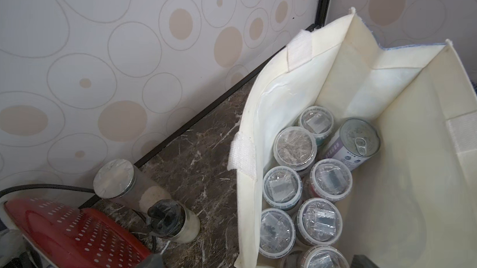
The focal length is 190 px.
In this image, the farther of the bag at (429, 209) and the jar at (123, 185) from the gripper's fingertips is the jar.
Left/right direction to push the small bottle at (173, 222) to the bag at (429, 209): right.
